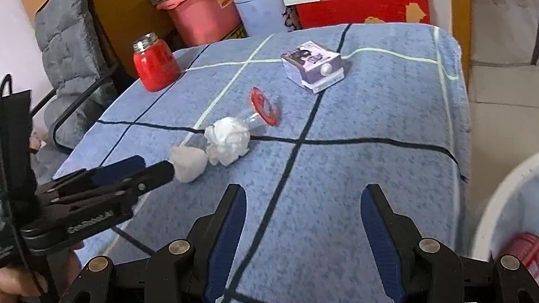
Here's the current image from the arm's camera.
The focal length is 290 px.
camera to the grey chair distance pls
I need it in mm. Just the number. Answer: 531
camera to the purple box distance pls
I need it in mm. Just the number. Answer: 327
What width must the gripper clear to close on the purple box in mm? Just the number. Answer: 81
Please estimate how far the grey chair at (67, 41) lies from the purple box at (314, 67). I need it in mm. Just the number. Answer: 665
